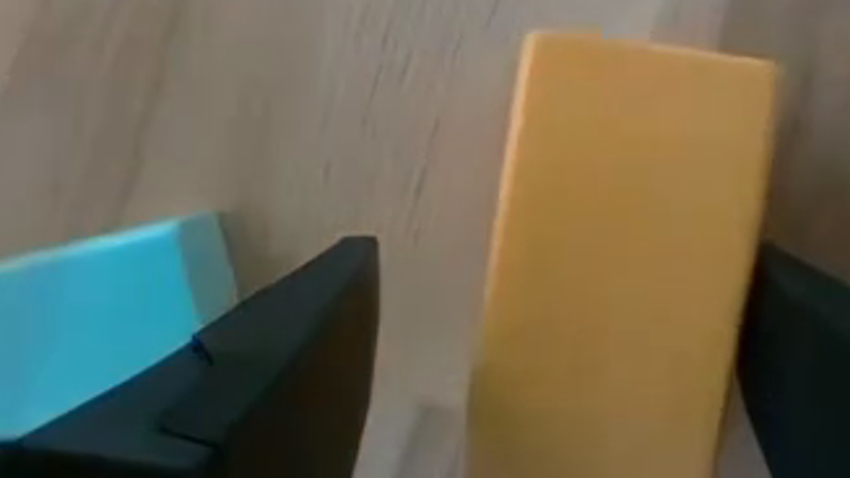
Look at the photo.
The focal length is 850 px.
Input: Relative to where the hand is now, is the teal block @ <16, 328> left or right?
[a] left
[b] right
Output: [a] left
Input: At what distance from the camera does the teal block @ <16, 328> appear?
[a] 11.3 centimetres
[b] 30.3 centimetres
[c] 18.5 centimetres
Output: [a] 11.3 centimetres
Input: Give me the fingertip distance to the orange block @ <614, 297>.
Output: 1.7 centimetres
